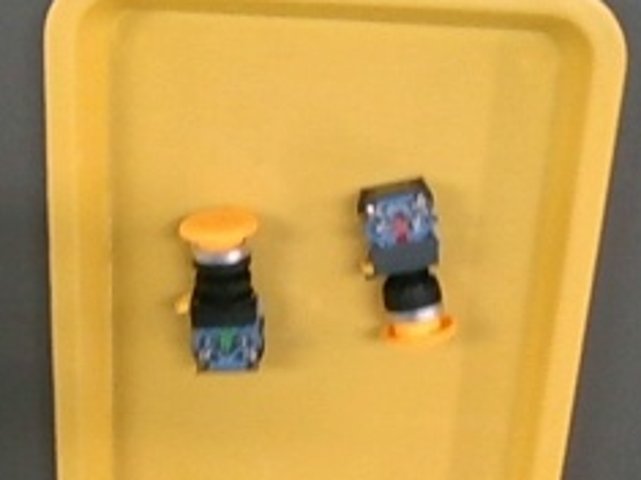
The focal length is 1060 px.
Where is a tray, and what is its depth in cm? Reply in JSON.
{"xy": [366, 473], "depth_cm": 58.6}
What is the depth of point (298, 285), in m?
0.550
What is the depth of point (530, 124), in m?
0.512
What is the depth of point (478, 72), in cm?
50.6
